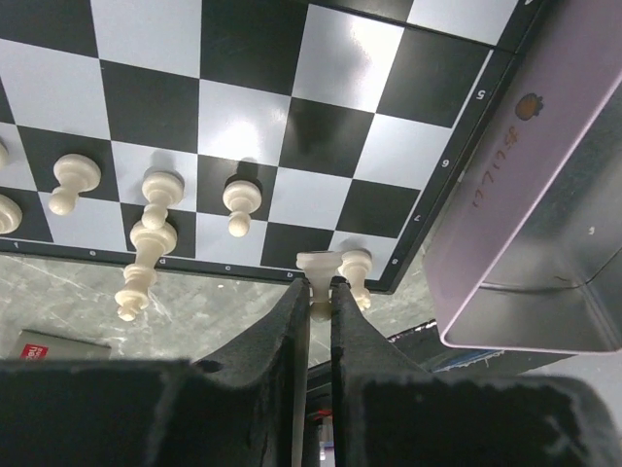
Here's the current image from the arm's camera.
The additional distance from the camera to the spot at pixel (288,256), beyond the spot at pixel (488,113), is 5.5cm.
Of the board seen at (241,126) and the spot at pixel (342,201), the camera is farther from the spot at pixel (342,201).
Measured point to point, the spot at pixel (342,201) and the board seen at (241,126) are 5.5cm apart.
